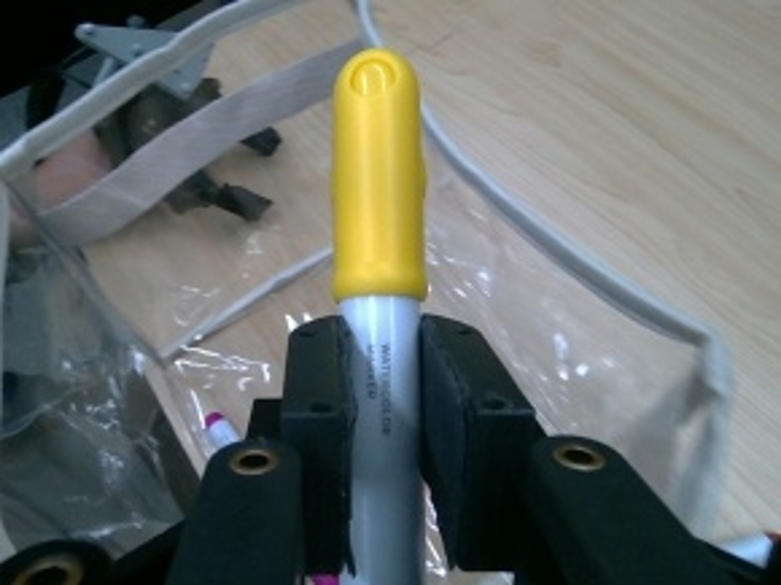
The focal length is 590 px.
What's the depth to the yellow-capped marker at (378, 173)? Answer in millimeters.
115

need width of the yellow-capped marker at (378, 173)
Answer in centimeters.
2.0

